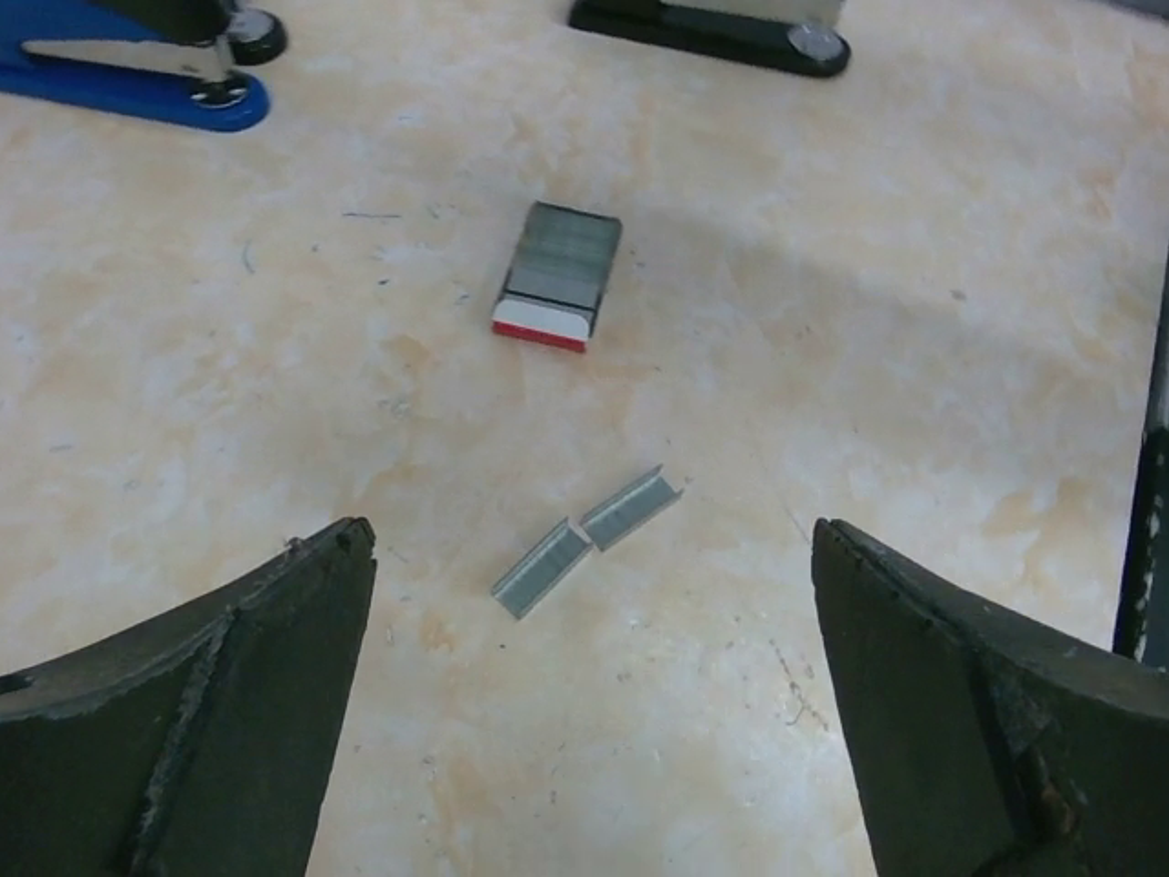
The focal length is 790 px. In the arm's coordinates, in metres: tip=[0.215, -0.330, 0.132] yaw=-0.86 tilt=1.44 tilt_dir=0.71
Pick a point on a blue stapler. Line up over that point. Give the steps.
Blue stapler: at (139, 59)
Where the gripper would land: (578, 704)
Offset right in the image ≈ -0.200 m
Offset up in the image ≈ 0.267 m
Image right, in the arm's axes = (cos(yaw), sin(yaw)) = (cos(-0.86), sin(-0.86)) = (0.652, -0.758)
Image up, in the arm's axes = (-sin(yaw), cos(yaw)) = (0.758, 0.652)
Move = offset right × image right + offset up × image up = -0.200 × (0.652, -0.758) + 0.267 × (0.758, 0.652) = (0.072, 0.326) m
Target = tip + move = (0.215, -0.330) + (0.072, 0.326) = (0.287, -0.004) m
Distance to move = √(0.072² + 0.326²) = 0.334 m
Already lined up (within 0.02 m)? 0.334 ≥ 0.02, so no
